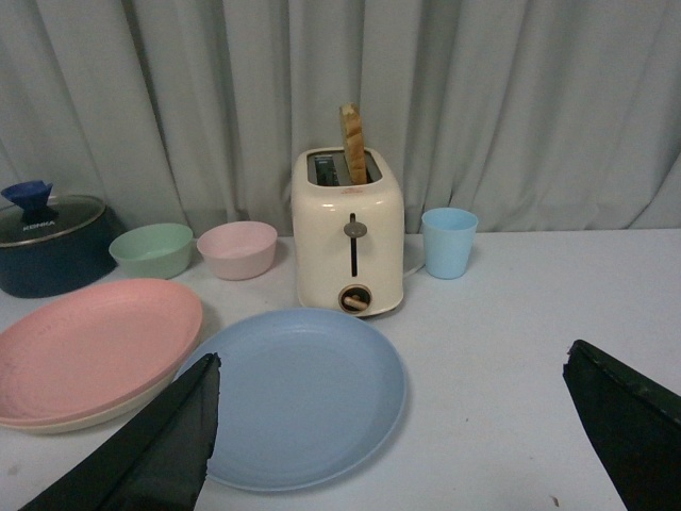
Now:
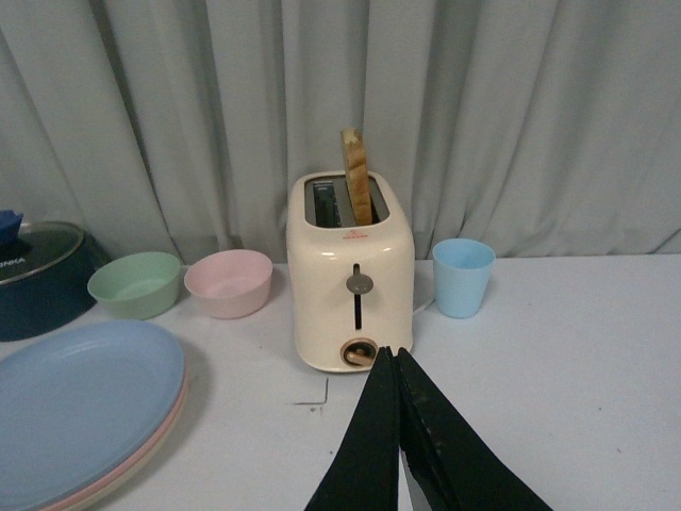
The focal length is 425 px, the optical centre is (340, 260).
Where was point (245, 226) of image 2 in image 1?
[252, 200]
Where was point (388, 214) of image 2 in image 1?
[381, 177]
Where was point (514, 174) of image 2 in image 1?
[495, 151]
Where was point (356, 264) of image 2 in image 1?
[353, 214]
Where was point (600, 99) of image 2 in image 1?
[570, 82]
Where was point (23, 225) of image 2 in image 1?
[51, 197]
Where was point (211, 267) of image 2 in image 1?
[220, 237]
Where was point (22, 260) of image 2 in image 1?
[52, 223]
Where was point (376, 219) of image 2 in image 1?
[370, 181]
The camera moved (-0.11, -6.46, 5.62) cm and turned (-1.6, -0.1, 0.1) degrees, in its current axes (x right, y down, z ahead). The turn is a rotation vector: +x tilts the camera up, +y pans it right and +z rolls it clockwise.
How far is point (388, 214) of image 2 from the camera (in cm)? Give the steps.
Same point in image 1: (381, 177)
Lens distortion: small
With the camera's turn undone = (381, 177) rotated by (1.6, 0.1, -0.1) degrees = (382, 165)
Parallax in y = 165 - 214 = -49 px
Pixels from centre = 165 - 260 = -95 px
Depth = (focal length * move down - pixels from centre * move ahead) / parallax = (425 * (-6.46) - (-95) * 5.62) / (-49) = (-2745.5 - (-533.9)) / (-49) = -2211.6 / (-49) = 45.1 cm
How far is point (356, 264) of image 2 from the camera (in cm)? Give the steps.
Same point in image 1: (353, 214)
Lens distortion: small
With the camera's turn undone = (353, 214) rotated by (1.6, 0.1, -0.1) degrees = (354, 202)
Parallax in y = 202 - 264 = -62 px
Pixels from centre = 202 - 260 = -58 px
Depth = (focal length * move down - pixels from centre * move ahead) / parallax = (425 * (-6.46) - (-58) * 5.62) / (-62) = (-2745.5 - (-325.96)) / (-62) = -2419.54 / (-62) = 39.0 cm
